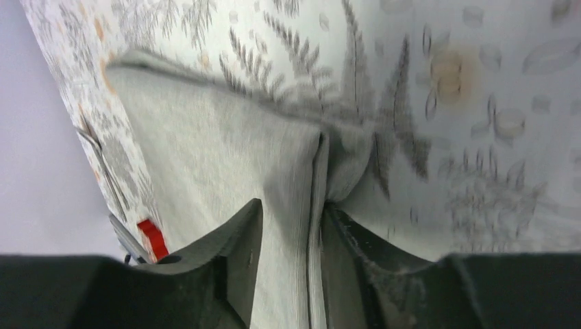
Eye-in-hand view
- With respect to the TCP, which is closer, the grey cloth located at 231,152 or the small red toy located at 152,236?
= grey cloth
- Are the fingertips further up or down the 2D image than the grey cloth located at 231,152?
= down
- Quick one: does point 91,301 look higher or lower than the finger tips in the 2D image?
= lower
